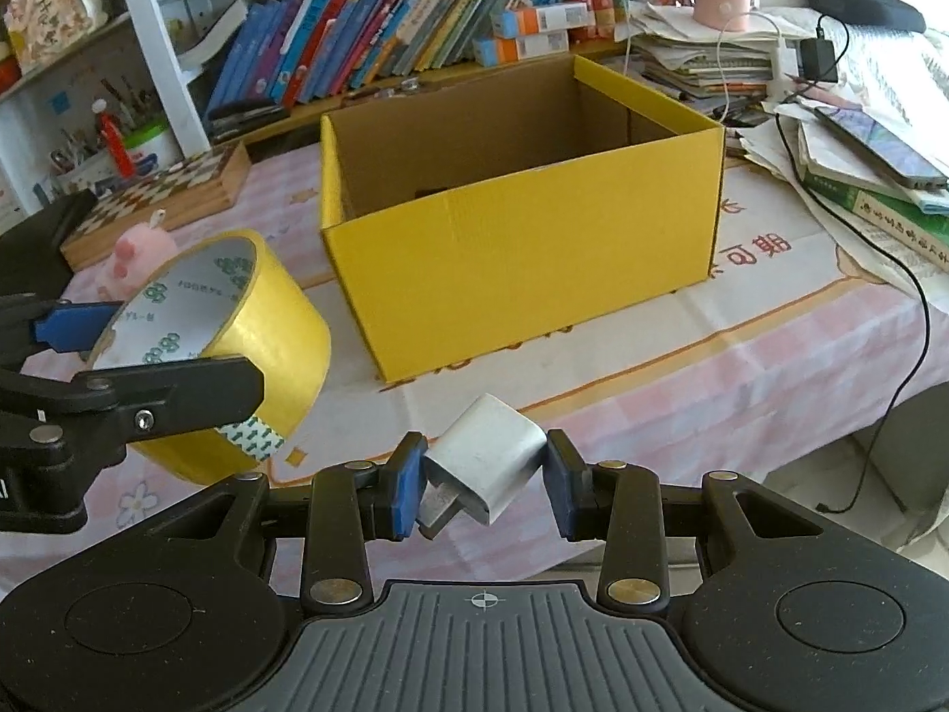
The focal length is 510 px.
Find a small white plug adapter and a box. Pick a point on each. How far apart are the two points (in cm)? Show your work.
Small white plug adapter: pixel (486, 456), depth ~ 12.5 cm
Box: pixel (520, 258), depth ~ 28.2 cm
Gap in the image plane ~ 7.1 cm
Depth gap = 28.2 - 12.5 = 15.7 cm
Straight-line distance = sqrt(gap in the image plane**2 + depth gap**2) = sqrt(7.1**2 + 15.7**2) = 17.2 cm
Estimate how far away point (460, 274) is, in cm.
27.8
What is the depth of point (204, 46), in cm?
58.4
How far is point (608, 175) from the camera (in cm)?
26.4
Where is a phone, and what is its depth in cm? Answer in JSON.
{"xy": [880, 147], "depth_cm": 35.2}
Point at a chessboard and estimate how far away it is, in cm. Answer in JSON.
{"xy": [165, 197], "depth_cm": 53.9}
